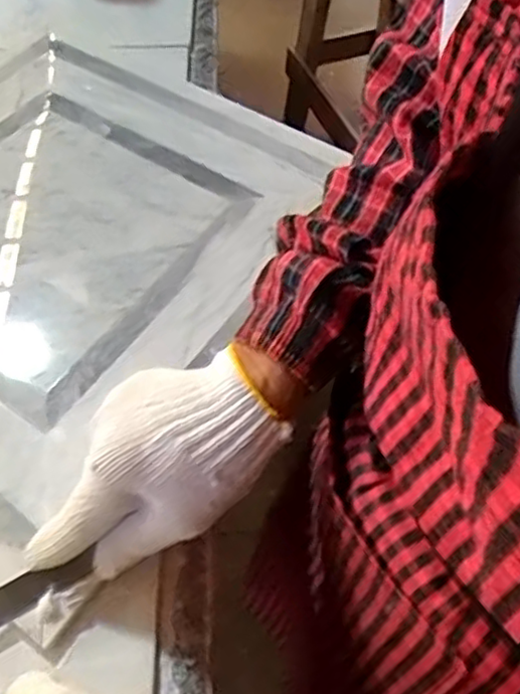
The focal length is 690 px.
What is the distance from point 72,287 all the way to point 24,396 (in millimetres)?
87

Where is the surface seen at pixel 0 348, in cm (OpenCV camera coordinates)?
(-16.8, 0.0, 44.5)

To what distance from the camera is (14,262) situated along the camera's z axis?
1.589 feet

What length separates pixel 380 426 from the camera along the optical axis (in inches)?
11.37

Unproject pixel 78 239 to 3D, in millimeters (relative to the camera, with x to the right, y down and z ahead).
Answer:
(-132, -78, 493)

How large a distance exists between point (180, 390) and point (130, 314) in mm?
131

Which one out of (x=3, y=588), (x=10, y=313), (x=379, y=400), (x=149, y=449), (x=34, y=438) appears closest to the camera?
(x=379, y=400)

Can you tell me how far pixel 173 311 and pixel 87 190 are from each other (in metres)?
0.133

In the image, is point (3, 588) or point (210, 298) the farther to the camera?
point (210, 298)

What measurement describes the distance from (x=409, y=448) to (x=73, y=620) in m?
0.206

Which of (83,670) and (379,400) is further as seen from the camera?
(83,670)

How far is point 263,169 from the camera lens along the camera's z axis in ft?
1.759

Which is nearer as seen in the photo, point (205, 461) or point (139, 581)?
point (205, 461)

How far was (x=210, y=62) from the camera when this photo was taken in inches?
25.47

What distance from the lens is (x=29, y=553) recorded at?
36.8 centimetres

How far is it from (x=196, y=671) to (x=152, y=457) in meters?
0.125

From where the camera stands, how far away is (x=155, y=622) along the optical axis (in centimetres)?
37.5

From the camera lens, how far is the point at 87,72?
602mm

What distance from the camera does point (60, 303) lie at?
467mm

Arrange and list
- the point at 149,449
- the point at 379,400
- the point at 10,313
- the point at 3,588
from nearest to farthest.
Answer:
the point at 379,400, the point at 149,449, the point at 3,588, the point at 10,313

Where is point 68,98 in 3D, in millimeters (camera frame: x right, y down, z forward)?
(-166, -216, 573)

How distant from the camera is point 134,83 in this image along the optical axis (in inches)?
23.69

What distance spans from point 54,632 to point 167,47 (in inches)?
21.72
